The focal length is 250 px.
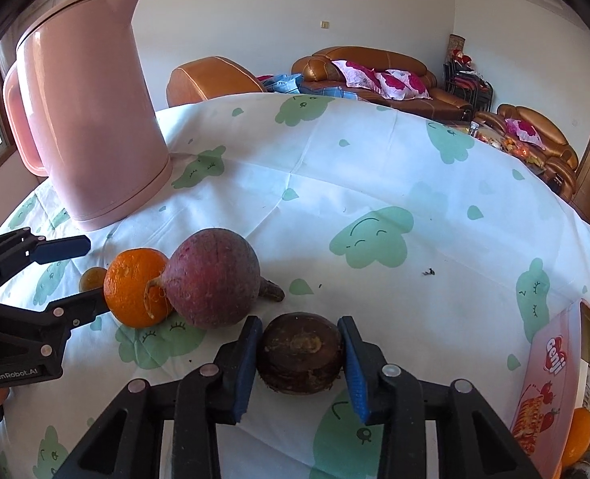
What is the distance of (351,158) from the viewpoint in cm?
18.9

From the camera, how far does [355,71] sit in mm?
1778

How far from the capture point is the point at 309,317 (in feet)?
0.34

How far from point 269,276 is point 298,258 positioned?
23 mm

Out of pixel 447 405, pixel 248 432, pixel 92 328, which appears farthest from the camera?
pixel 92 328

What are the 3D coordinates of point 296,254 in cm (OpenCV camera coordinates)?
(0.1, 1.0, 15.9)

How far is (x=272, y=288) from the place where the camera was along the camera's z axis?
5.29 inches

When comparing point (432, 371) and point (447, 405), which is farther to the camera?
point (432, 371)

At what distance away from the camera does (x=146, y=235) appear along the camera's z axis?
0.17 metres

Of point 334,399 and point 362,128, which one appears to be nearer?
point 334,399

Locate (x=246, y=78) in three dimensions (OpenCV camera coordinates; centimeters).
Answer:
(-22.0, -74.1, 94.7)

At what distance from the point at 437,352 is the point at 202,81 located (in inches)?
48.10

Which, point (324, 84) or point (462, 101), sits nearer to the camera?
point (324, 84)

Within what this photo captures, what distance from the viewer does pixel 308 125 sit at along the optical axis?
202 millimetres

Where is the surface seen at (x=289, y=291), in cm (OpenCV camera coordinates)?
(-0.3, 3.0, 14.0)

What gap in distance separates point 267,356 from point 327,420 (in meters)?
0.04

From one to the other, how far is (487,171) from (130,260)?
0.25 metres

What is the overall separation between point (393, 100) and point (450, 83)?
1861 millimetres

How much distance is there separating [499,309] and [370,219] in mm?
117

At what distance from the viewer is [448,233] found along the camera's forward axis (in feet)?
0.52

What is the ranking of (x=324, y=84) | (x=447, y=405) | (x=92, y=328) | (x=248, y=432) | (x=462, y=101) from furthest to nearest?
(x=462, y=101) > (x=324, y=84) > (x=92, y=328) > (x=248, y=432) > (x=447, y=405)

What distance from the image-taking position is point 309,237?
16.8 cm

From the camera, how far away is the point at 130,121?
16.5 centimetres
